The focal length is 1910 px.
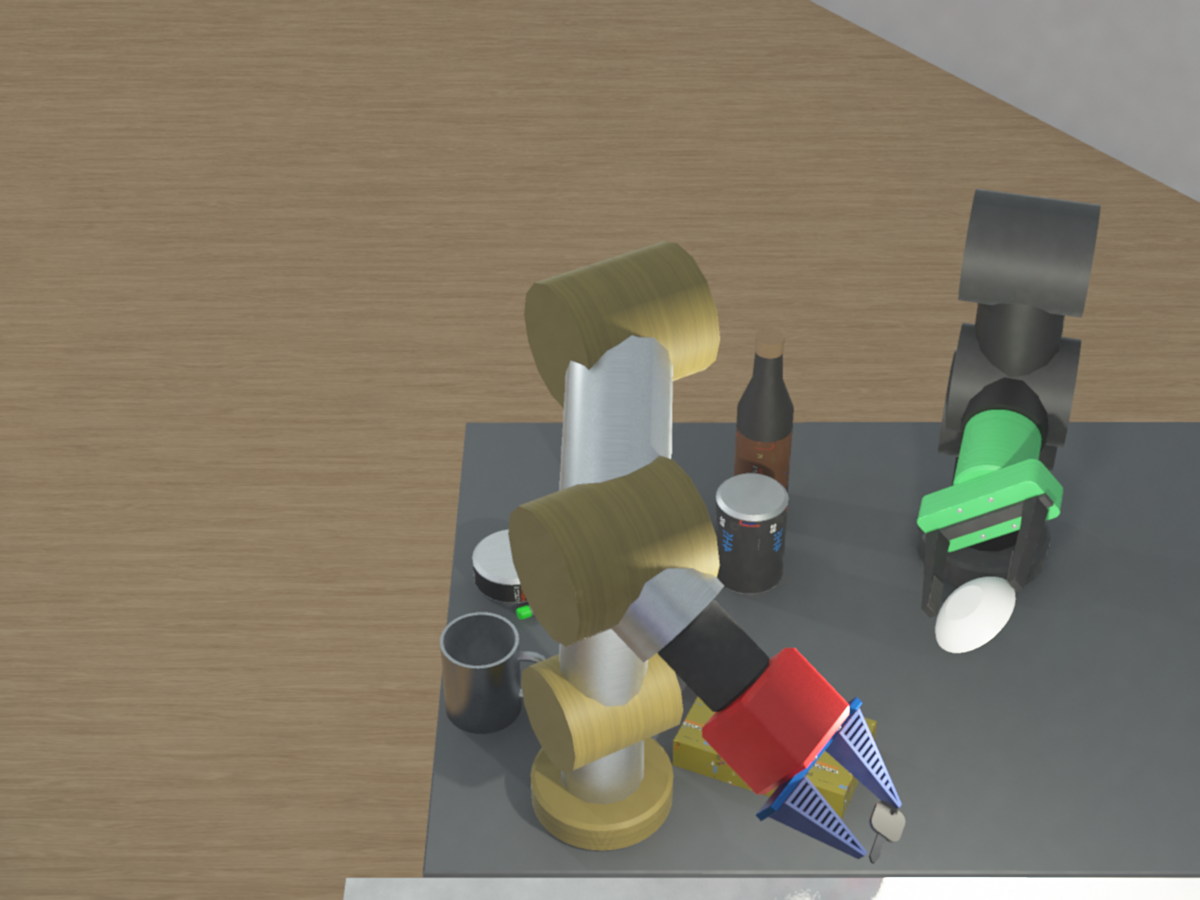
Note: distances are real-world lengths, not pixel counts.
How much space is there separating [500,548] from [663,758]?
13.19 inches

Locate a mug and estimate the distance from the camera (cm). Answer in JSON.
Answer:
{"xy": [485, 686], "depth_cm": 180.9}

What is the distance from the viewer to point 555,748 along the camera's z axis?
1.688m

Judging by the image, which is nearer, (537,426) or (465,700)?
(465,700)

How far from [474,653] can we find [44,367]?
2.222 metres

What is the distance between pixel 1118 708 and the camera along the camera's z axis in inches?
73.67

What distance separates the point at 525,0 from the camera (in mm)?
5097

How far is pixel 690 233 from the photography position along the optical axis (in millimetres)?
4205

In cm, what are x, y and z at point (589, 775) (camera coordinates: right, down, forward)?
(-0.9, 29.2, 171.4)

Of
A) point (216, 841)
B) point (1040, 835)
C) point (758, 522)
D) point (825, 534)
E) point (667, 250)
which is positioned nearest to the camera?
point (667, 250)

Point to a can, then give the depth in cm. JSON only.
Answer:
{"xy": [751, 532], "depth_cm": 194.0}

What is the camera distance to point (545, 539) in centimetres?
126.0

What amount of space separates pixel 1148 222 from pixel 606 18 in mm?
1563

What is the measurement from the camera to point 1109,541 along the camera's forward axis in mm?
2061

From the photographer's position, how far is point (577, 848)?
5.712 ft

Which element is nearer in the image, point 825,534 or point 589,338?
point 589,338

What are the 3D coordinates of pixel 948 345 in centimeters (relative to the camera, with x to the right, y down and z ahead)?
(70.7, -21.2, 387.5)

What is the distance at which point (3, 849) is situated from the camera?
288.8cm

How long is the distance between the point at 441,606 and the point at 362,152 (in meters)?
1.562
